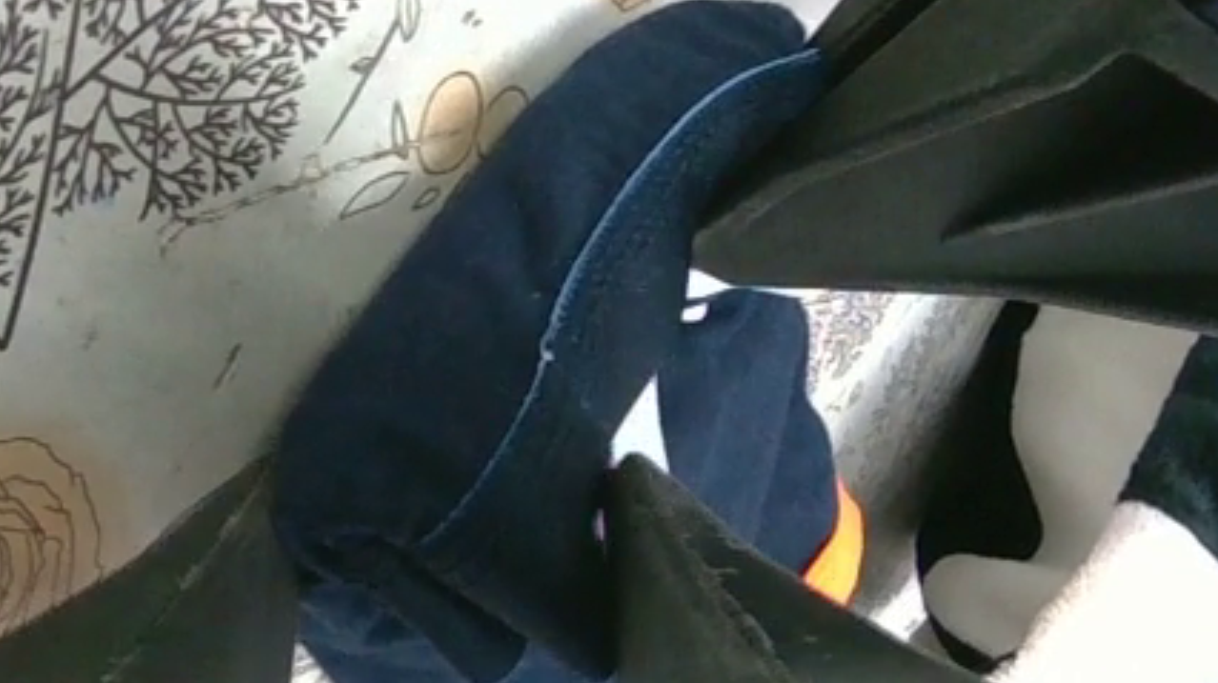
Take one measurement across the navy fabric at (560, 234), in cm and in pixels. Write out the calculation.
True span: about 7.8 cm
Edges: (417, 628), (638, 21)
Span in the image = sqrt((638 - 417)^2 + (628 - 21)^2) = 646 px
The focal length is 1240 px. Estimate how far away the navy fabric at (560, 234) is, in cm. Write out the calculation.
Depth = focal length * true span / span in the image = 1240 * 7.8 / 646 = 15.0 cm
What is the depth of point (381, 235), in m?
0.147
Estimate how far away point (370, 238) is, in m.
0.145
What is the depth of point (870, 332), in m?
0.304
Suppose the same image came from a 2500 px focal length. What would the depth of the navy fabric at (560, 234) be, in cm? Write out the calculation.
Depth = focal length * true span / span in the image = 2500 * 7.8 / 646 = 30.2 cm
